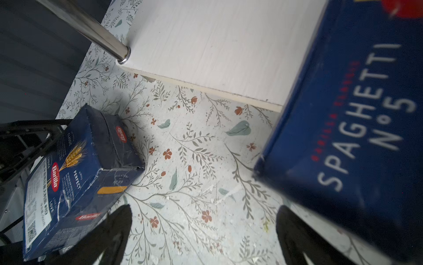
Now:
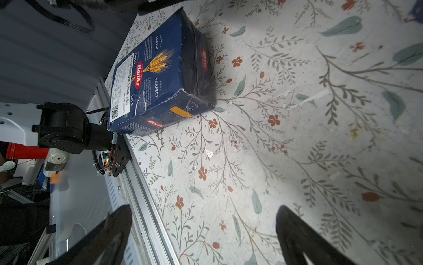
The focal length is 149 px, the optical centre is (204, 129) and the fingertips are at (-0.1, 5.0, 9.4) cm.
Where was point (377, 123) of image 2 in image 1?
[278, 216]
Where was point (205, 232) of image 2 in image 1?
out of view
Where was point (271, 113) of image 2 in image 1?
[203, 209]
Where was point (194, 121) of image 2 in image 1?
[135, 220]
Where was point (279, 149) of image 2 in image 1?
[216, 248]
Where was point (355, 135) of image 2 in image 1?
[267, 229]
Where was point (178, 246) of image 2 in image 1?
out of view
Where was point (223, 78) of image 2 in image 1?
[158, 171]
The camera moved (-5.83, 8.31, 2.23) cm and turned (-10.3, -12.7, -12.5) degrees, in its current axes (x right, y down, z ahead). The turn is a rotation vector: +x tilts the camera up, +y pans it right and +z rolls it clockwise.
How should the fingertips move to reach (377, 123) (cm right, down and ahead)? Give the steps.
Same point in image 1: (278, 216)
Lens distortion: small
Corrected for the turn = (278, 216) rotated by (10.3, 12.7, 12.5) degrees = (295, 209)
Shift in y = 209 − 123 = 86 px
Pixels from centre = 209 − 129 = 80 px
Depth = (focal length × move down − pixels from centre × move ahead) ÷ shift = (149 × 8.31 − 80 × 2.23) ÷ 86 = (1238.19 − 178.4) ÷ 86 = 1059.79 ÷ 86 = 12.3 cm
Right of the camera ≈ 14.5 cm
Down from the camera ≈ -0.5 cm
Offset = (right, down, depth) − fingertips = (14.5, -0.5, 12.3) − (-0.1, 5.0, 9.4) = (14.6, -5.5, 2.9) cm
Between the fingers? no
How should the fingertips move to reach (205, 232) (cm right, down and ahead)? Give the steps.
Same point in image 1: out of view, so can't triangulate
Estimated depth ≈ 20.7 cm
Right of the camera ≈ 0.2 cm
Down from the camera ≈ 13.5 cm
Offset = (right, down, depth) − fingertips = (0.2, 13.5, 20.7) − (-0.1, 5.0, 9.4) = (0.3, 8.5, 11.3) cm
Between the fingers? no
